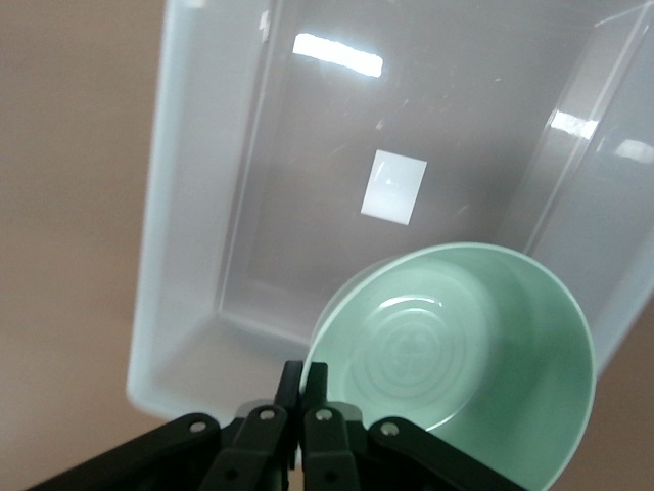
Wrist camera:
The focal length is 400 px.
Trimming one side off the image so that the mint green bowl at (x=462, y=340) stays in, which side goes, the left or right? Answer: Left
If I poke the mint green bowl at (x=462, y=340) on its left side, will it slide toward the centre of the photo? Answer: No
